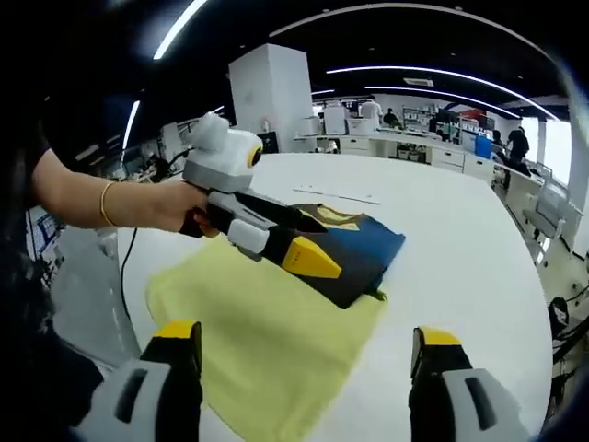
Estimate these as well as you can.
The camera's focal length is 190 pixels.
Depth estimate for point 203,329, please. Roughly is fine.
The z-distance from the camera to point 203,329 is 22 centimeters.

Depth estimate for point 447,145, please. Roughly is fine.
The z-distance from the camera to point 447,145 is 181 centimeters.

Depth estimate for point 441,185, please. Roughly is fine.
The z-distance from the camera to point 441,185 is 57 centimeters.

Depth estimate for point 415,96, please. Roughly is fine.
The z-distance from the camera to point 415,96 is 453 centimeters.

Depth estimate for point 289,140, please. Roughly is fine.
The z-distance from the camera to point 289,140 is 271 centimeters.

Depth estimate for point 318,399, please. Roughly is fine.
The z-distance from the camera to point 318,399 is 14 centimeters.

